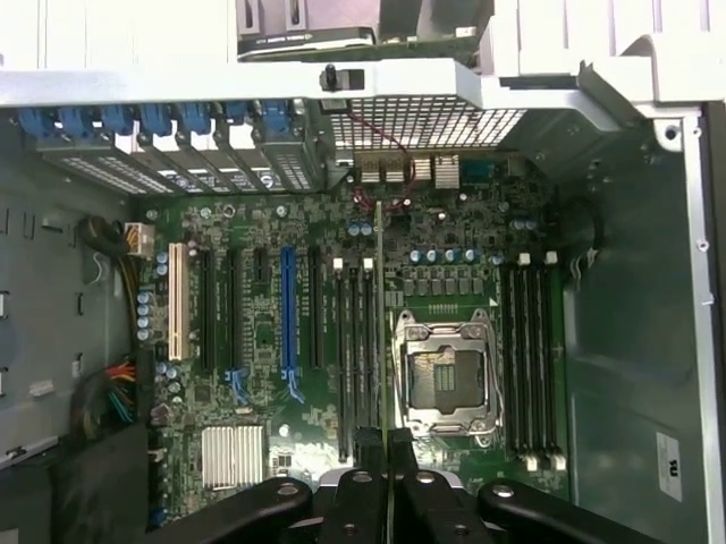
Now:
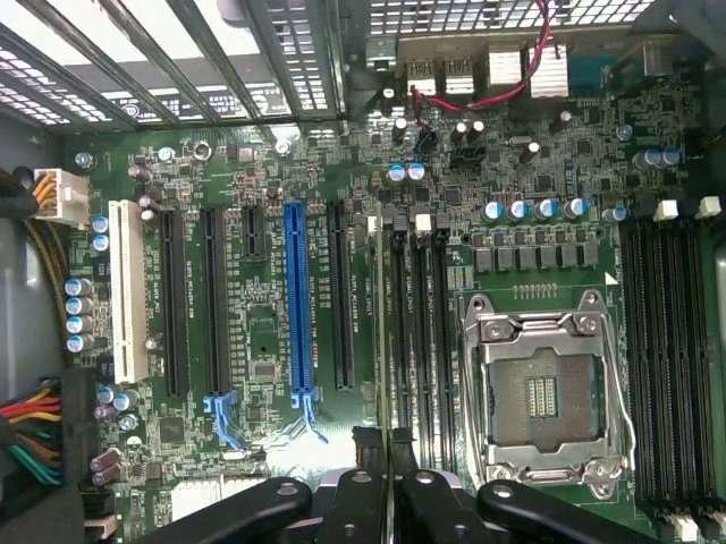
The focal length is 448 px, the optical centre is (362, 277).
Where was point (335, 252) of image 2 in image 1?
[313, 279]
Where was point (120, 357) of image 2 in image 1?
[173, 343]
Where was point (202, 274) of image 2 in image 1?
[226, 292]
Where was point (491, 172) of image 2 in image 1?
[417, 230]
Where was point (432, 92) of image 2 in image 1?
[377, 180]
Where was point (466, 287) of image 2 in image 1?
[398, 305]
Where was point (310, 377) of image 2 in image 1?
[294, 360]
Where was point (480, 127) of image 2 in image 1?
[408, 203]
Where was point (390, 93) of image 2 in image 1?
[351, 179]
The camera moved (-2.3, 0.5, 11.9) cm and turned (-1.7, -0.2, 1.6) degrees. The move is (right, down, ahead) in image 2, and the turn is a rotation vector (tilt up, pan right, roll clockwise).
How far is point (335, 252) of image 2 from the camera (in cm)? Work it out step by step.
Same point in image 1: (313, 279)
Lens distortion: small
With the camera's turn undone = (313, 279) rotated by (1.7, 0.2, -1.6) degrees = (314, 267)
Shift in x = 314 - 335 = -21 px
Pixels from centre = 314 - 362 = -48 px
Depth = (focal length · move right - pixels from centre · move ahead) / shift = (448 · (-2.3) - (-48) · 11.9) / (-21) = (-1030.4 - (-571.2)) / (-21) = -459.2 / (-21) = 21.9 cm
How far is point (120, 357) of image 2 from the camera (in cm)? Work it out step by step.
Same point in image 1: (173, 343)
Lens distortion: small
With the camera's turn undone = (173, 343) rotated by (1.7, 0.2, -1.6) degrees = (177, 335)
Shift in x = 177 - 120 = 57 px
Pixels from centre = 177 - 362 = -185 px
Depth = (focal length · move right - pixels from centre · move ahead) / shift = (448 · (-2.3) - (-185) · 11.9) / 57 = (-1030.4 - (-2201.5)) / 57 = 1171.1 / 57 = 20.5 cm
